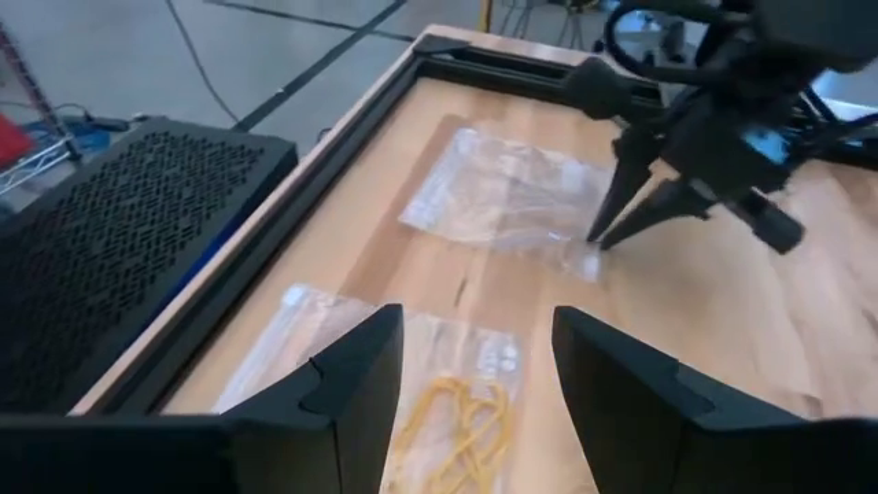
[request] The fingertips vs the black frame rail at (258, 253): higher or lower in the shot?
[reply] In the shot, the fingertips appear lower than the black frame rail at (258, 253).
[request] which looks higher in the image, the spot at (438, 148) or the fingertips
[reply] The spot at (438, 148) is higher in the image.
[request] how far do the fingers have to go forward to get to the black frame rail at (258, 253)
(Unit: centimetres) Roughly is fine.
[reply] In the gripper's forward direction, the gap from the tips to the black frame rail at (258, 253) measures 18 cm.
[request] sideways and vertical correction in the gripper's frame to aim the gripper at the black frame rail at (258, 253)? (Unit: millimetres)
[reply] To line the gripper up with the black frame rail at (258, 253) in its own frame, it should move 134 mm left and 47 mm down.
